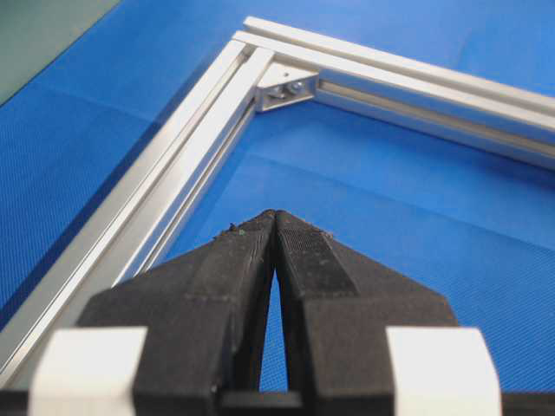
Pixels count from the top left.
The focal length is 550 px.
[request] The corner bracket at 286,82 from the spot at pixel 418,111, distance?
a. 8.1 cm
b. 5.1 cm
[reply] a. 8.1 cm
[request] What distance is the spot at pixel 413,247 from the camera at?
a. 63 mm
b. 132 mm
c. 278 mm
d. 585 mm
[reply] c. 278 mm
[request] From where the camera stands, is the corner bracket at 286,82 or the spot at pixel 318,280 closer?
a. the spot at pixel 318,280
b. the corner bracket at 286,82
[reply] a. the spot at pixel 318,280
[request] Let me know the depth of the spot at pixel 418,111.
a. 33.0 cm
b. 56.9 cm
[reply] a. 33.0 cm
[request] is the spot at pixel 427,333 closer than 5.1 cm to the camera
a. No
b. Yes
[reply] a. No
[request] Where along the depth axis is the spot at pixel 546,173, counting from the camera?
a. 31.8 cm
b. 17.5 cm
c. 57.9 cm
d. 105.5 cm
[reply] a. 31.8 cm
